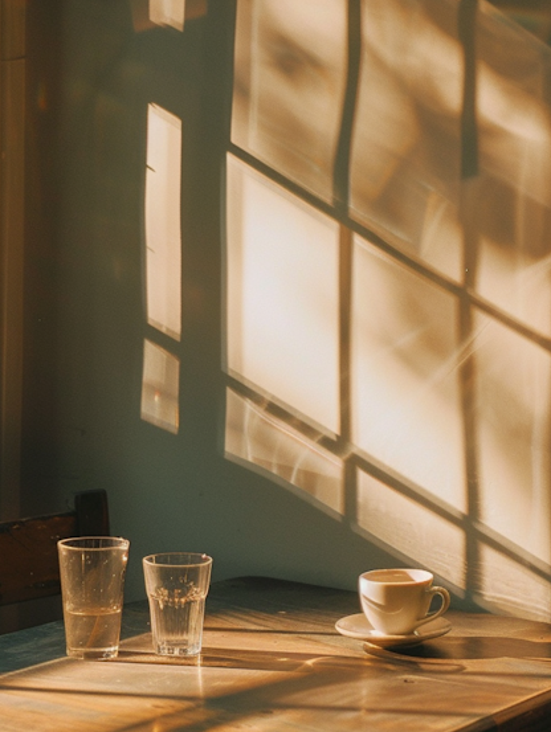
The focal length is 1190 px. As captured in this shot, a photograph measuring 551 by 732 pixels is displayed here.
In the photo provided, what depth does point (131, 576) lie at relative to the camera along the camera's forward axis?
7.26 feet

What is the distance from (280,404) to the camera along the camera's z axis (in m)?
2.01

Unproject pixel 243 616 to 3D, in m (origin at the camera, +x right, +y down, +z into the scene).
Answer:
(-0.05, 0.36, 1.72)

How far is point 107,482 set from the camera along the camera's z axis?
227 centimetres

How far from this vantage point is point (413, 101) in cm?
184

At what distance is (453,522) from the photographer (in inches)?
71.7

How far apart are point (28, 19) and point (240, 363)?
0.84 m

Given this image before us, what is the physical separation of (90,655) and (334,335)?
0.70 m

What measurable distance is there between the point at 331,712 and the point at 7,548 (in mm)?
713

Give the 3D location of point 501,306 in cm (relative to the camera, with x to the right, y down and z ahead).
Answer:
(34, -9, 176)

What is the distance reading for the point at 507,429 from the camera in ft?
5.77

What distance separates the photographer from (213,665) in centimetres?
146

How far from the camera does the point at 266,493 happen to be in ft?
6.67

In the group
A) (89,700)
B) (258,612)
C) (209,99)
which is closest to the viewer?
(89,700)

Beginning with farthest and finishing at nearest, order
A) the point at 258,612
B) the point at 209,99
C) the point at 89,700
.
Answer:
the point at 209,99
the point at 258,612
the point at 89,700

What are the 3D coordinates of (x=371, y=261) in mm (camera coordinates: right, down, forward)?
(154, -168, 1893)

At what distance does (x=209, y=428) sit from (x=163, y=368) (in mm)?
150

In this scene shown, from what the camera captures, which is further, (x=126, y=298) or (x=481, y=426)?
(x=126, y=298)

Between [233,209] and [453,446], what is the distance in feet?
1.89

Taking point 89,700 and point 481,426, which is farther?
point 481,426

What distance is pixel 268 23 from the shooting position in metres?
2.00

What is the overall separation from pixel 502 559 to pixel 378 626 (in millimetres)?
331
